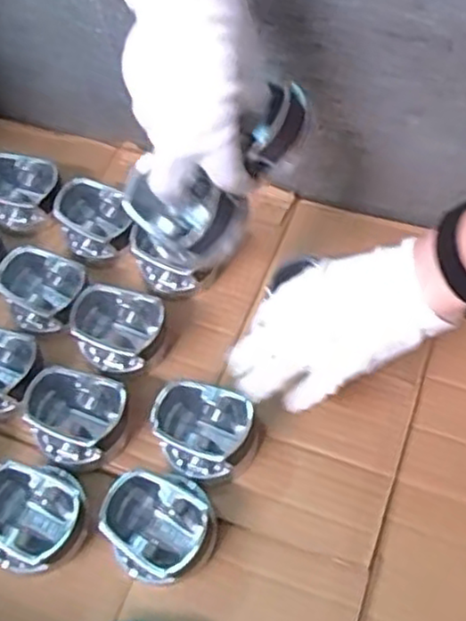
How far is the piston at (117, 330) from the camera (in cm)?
59.7
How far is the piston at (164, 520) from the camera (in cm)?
50.2
